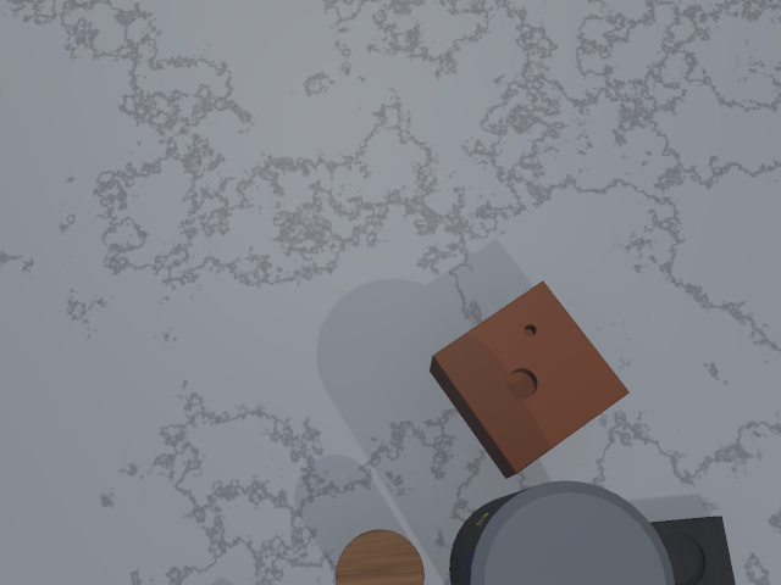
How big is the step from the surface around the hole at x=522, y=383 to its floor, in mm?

Approx. 9 mm

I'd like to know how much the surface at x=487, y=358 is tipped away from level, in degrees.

Approx. 0°

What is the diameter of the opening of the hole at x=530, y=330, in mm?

Approx. 6 mm

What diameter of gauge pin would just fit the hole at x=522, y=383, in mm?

Approx. 14 mm

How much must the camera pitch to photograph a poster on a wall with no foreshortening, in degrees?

Approx. 74°

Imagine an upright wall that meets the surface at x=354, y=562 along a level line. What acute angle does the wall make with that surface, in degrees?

Approx. 90°

